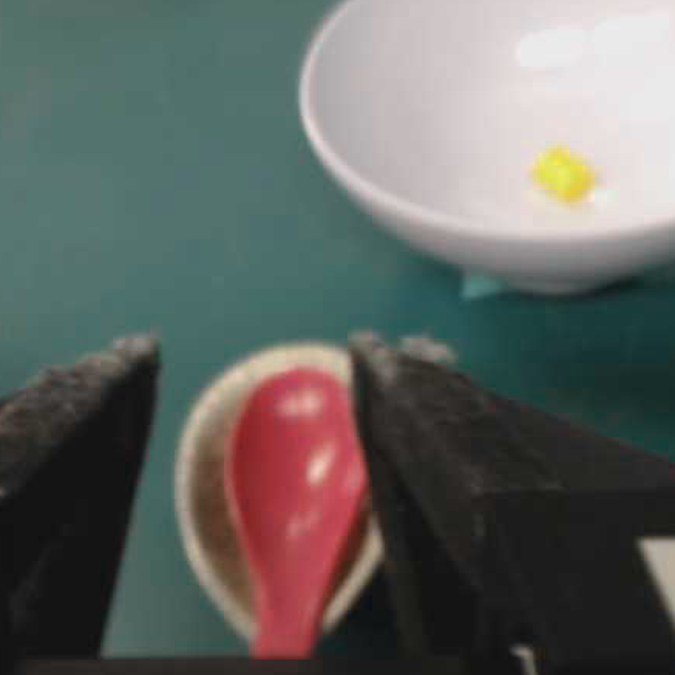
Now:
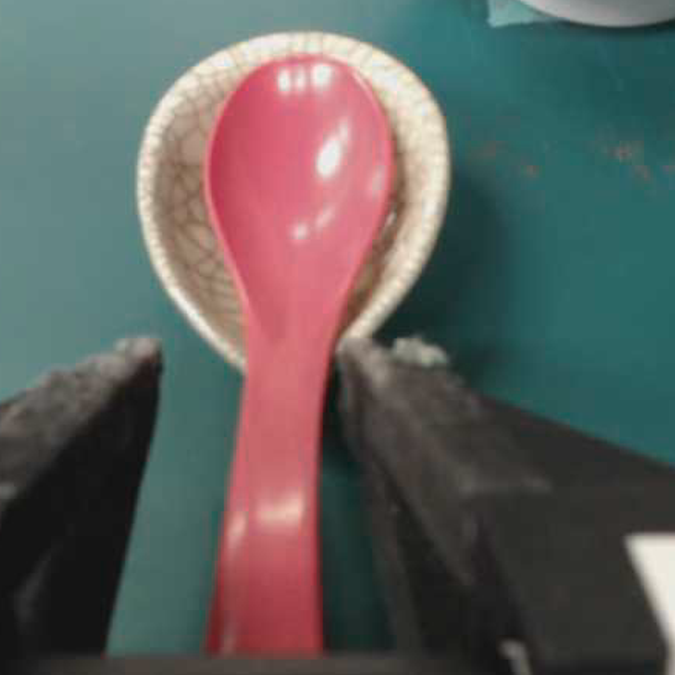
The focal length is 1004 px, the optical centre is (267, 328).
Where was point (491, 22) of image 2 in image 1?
[465, 294]
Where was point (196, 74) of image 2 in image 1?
[221, 390]
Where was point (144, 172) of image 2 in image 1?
[181, 477]
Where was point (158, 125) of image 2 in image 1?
[191, 437]
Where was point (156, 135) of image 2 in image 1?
[190, 445]
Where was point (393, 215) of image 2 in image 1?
[370, 499]
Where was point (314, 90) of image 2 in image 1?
[308, 397]
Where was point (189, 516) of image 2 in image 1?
out of view
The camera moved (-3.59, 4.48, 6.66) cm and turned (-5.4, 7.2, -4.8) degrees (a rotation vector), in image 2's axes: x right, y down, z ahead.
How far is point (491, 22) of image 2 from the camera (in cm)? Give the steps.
Same point in image 1: (465, 294)
Lens distortion: small
With the camera's turn undone = (465, 294) rotated by (5.4, -7.2, 4.8) degrees = (343, 211)
Shift in y = 211 - 22 = 189 px
Pixels from centre = 211 - 328 = -117 px
Depth = (focal length × move down - pixels from centre × move ahead) / shift = (1004 × 4.48 - (-117) × 6.66) / 189 = (4497.92 - (-779.22)) / 189 = 5277.14 / 189 = 27.9 cm
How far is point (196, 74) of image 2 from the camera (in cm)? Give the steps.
Same point in image 1: (221, 390)
Lens distortion: small
With the camera's turn undone = (221, 390) rotated by (5.4, -7.2, 4.8) degrees = (92, 286)
Shift in y = 286 - 74 = 212 px
Pixels from centre = 286 - 328 = -42 px
Depth = (focal length × move down - pixels from centre × move ahead) / shift = (1004 × 4.48 - (-42) × 6.66) / 212 = (4497.92 - (-279.72)) / 212 = 4777.64 / 212 = 22.5 cm
